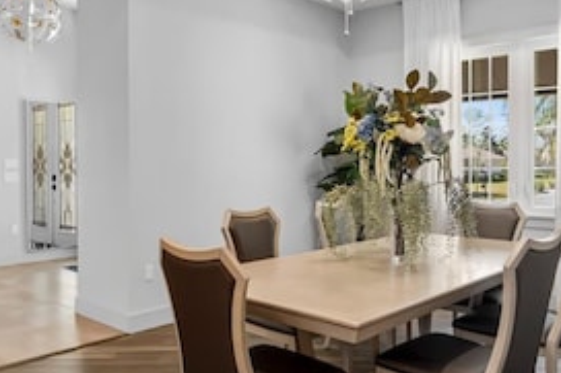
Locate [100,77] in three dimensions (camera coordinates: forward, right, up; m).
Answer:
(4.19, -1.37, 0.83)

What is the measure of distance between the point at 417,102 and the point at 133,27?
2.28 meters

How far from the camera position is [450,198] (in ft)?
9.76

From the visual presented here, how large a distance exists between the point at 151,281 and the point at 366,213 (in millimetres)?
2092

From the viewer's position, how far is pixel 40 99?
6.79 m

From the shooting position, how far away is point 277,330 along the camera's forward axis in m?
2.85

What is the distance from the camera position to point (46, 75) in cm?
683

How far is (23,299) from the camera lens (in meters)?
4.85

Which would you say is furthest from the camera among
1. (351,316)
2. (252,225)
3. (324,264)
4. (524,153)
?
(524,153)

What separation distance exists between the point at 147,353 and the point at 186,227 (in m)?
1.10

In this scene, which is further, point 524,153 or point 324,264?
point 524,153

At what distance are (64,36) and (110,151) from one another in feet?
11.5

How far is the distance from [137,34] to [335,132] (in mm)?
2323

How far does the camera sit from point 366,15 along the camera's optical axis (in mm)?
5938

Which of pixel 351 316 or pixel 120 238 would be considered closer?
pixel 351 316

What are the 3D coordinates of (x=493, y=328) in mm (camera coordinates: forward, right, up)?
(2804, 1020, -682)

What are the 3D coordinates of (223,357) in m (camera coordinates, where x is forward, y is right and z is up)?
(1.91, -0.20, -0.57)

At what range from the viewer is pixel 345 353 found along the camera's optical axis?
2.85 metres

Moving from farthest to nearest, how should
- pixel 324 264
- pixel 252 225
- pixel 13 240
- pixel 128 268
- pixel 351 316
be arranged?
pixel 13 240
pixel 128 268
pixel 252 225
pixel 324 264
pixel 351 316

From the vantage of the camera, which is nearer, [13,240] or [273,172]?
[273,172]

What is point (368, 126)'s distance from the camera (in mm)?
2711

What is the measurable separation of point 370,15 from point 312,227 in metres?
2.29

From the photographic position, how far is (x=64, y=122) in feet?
23.3
